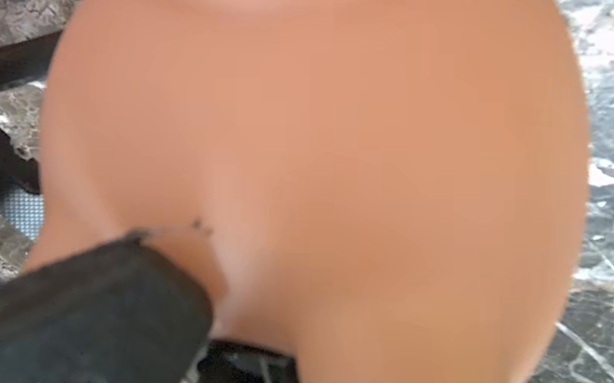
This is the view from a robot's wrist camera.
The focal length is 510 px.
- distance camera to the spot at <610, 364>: 21.3 centimetres
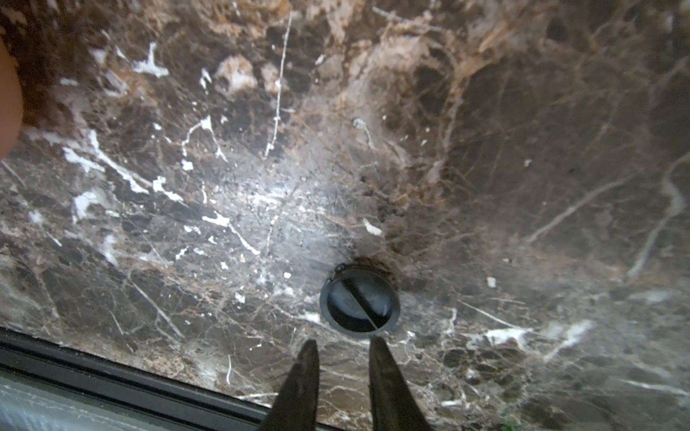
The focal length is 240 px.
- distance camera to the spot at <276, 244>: 11.6 centimetres
